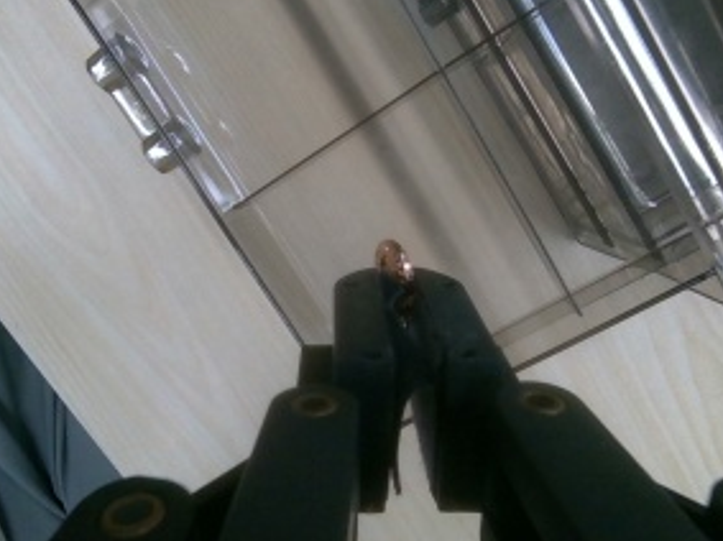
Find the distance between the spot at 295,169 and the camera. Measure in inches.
About 9.1 inches from the camera.
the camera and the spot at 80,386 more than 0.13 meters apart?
yes
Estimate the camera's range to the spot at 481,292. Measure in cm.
Looks like 23.5 centimeters.
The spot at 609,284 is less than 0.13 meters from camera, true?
no
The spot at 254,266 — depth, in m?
0.239 meters.
